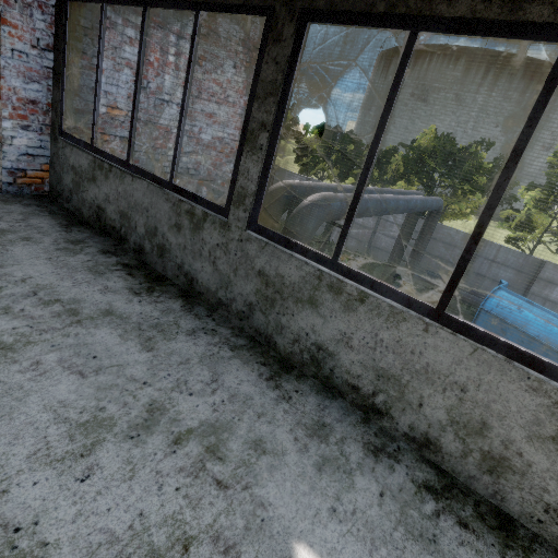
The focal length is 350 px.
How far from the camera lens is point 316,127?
2941 cm

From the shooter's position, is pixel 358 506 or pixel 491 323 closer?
pixel 358 506

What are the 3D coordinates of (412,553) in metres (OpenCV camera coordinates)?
(0.61, 1.25, 1.69)

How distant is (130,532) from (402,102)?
9180 cm

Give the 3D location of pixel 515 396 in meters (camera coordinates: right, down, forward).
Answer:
(1.25, 0.61, 1.90)

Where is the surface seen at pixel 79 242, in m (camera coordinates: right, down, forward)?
(-2.09, -0.38, 3.59)

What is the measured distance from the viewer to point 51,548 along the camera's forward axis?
132cm

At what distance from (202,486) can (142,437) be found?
401 millimetres

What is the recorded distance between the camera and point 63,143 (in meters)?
4.16

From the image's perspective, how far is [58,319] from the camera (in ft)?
8.02

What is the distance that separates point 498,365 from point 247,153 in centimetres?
211

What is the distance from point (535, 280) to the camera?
18.1 m

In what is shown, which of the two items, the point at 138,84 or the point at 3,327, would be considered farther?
the point at 138,84

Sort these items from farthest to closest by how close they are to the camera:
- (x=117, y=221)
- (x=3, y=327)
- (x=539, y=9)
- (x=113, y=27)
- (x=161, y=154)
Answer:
(x=161, y=154), (x=113, y=27), (x=117, y=221), (x=3, y=327), (x=539, y=9)

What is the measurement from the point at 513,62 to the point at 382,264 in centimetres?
7092

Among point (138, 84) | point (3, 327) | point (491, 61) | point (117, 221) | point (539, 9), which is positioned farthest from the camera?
point (491, 61)

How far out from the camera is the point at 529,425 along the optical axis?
1.89 metres

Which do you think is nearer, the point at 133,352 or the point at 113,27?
the point at 133,352

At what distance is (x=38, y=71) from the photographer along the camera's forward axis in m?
3.92

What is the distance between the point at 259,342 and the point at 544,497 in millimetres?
1920

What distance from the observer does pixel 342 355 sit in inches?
96.8

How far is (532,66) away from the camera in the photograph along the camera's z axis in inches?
2580

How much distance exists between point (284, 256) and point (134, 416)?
55.0 inches
